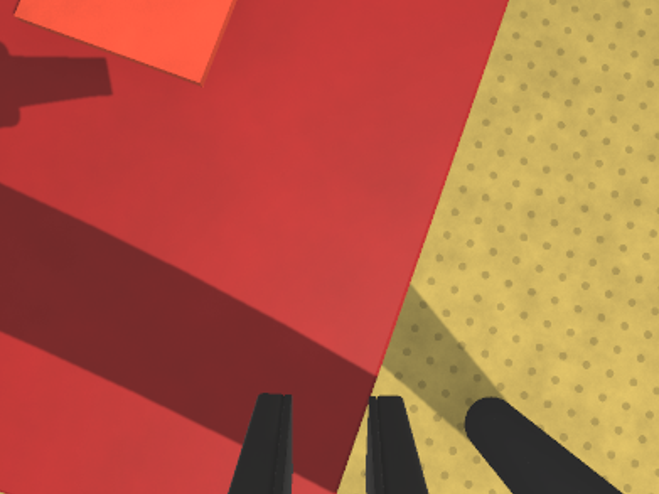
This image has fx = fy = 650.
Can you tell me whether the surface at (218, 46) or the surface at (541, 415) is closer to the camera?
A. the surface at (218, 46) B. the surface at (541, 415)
A.

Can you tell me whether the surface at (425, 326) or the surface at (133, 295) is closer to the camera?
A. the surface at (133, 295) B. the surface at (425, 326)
A.

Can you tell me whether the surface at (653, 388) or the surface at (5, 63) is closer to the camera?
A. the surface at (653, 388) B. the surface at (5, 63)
B.

